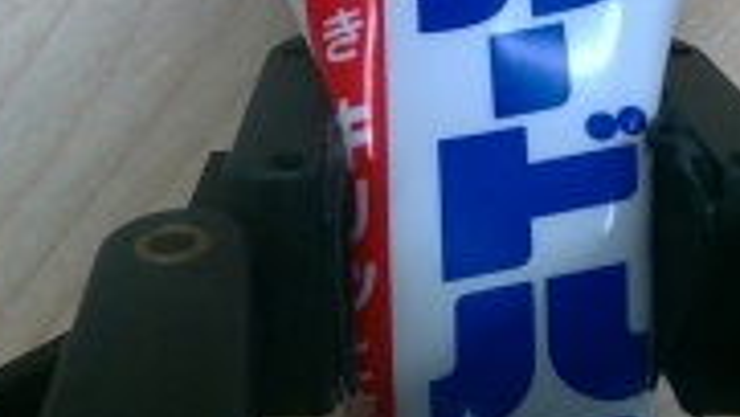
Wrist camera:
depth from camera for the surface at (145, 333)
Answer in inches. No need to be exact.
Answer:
Approximately 3 in.
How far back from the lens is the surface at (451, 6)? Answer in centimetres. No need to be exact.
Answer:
Around 8 cm.
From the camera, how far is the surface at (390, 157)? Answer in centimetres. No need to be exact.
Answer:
Approximately 8 cm.
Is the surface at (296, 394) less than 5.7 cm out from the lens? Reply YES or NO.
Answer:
NO.
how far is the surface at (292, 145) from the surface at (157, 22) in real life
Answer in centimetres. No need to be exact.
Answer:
I'd say 5 cm.
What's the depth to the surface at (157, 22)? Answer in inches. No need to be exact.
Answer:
About 5 in.
